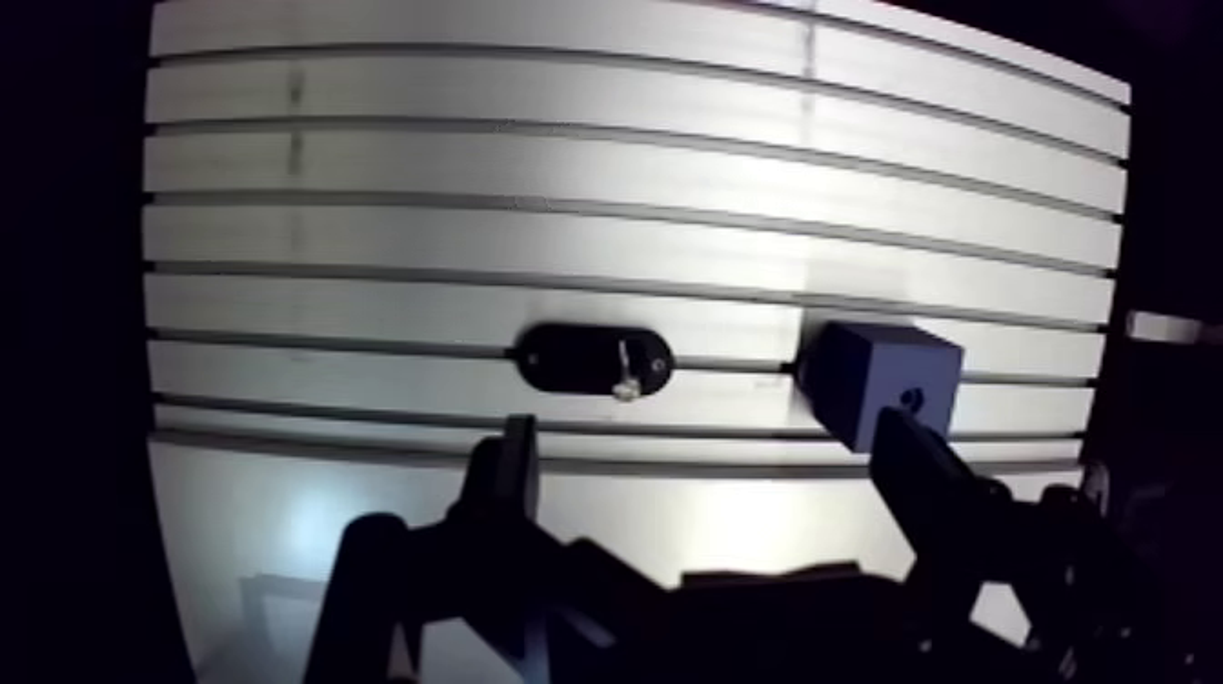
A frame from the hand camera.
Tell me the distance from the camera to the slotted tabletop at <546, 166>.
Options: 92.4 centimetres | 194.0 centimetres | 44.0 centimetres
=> 44.0 centimetres
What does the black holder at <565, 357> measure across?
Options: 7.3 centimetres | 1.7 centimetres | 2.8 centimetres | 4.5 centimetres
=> 4.5 centimetres
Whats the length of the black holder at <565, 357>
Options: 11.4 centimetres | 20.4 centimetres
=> 11.4 centimetres
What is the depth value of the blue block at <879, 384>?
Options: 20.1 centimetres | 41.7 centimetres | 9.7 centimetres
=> 41.7 centimetres
